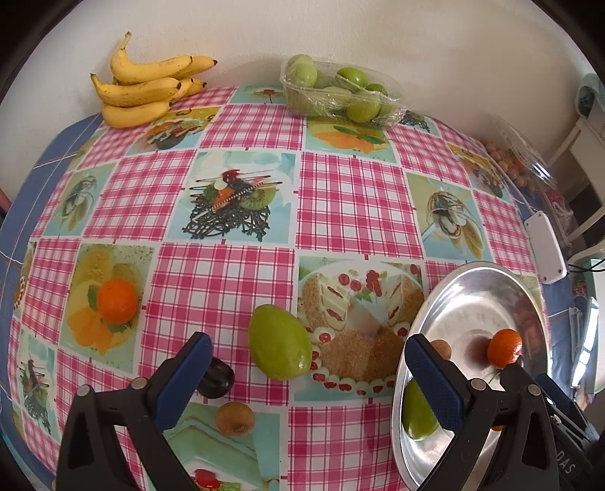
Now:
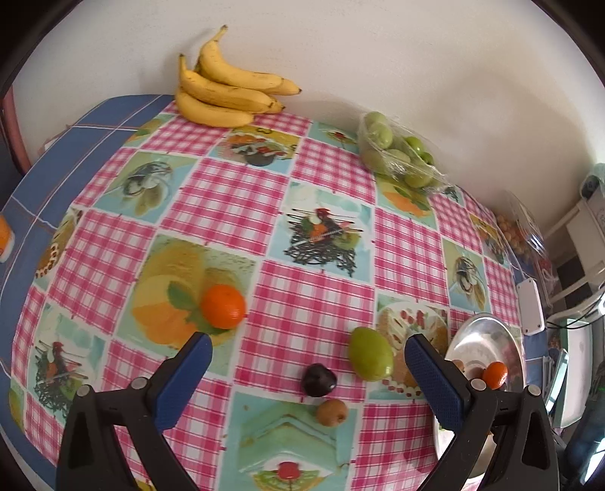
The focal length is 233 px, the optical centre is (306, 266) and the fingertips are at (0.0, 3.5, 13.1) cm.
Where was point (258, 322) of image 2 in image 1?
[155, 313]
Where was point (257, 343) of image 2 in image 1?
[155, 336]
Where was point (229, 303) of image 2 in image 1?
[112, 297]
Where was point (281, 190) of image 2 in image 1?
[186, 165]
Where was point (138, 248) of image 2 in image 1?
[69, 261]
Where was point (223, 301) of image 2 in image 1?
[107, 295]
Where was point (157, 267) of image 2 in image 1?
[81, 275]
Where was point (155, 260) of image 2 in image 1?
[80, 269]
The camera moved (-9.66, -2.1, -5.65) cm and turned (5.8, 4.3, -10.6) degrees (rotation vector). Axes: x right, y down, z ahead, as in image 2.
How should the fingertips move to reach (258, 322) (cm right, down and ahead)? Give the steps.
In image 1: (155, 313)
Lens distortion: too large to triangulate
Estimated depth ~ 19.8 cm
Right of the camera ~ -4.2 cm
Down from the camera ~ 5.0 cm
From the fingertips = (right, down, depth) - fingertips = (-4.2, 5.0, 19.8) - (0.0, 3.5, 13.1) = (-4.2, 1.5, 6.7) cm
Between the fingers? no
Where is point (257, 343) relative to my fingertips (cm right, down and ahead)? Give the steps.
In image 1: (155, 336)
Lens distortion: too large to triangulate
Estimated depth ~ 18.9 cm
Right of the camera ~ -4.2 cm
Down from the camera ~ 6.7 cm
From the fingertips = (right, down, depth) - fingertips = (-4.2, 6.7, 18.9) - (0.0, 3.5, 13.1) = (-4.2, 3.2, 5.8) cm
Between the fingers? no
